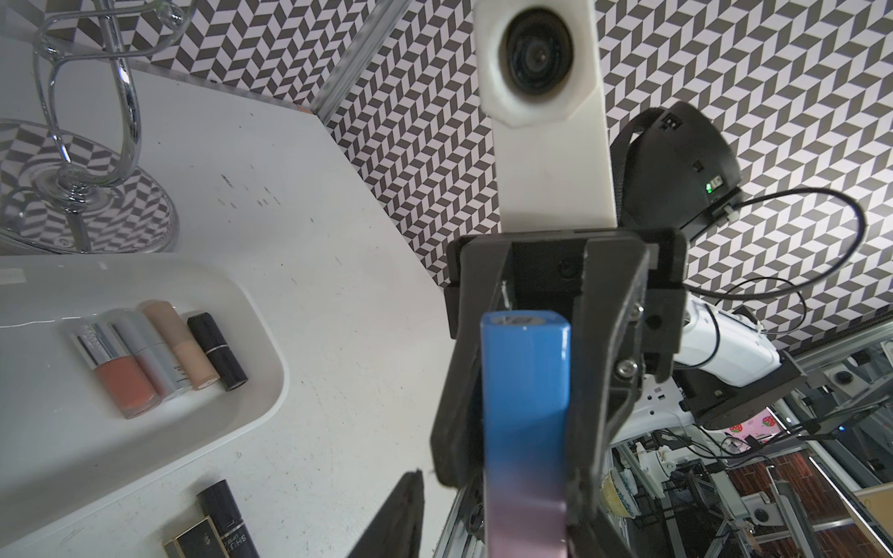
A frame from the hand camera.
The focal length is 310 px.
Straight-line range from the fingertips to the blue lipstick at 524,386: 0.04 m.
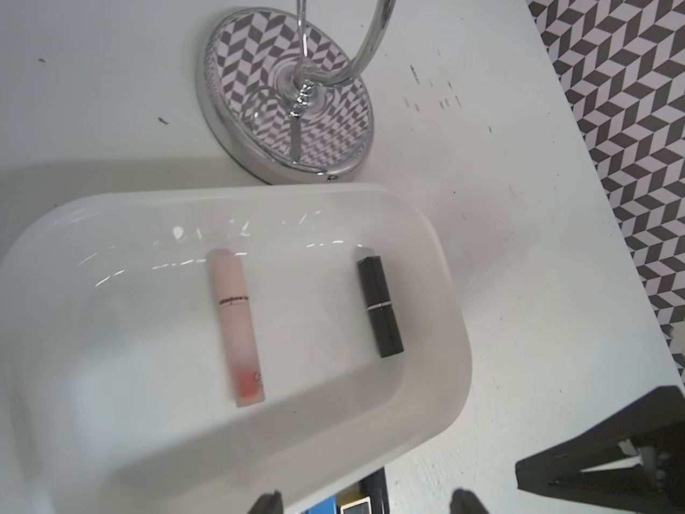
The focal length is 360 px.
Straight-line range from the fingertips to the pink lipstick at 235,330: 0.17 m.
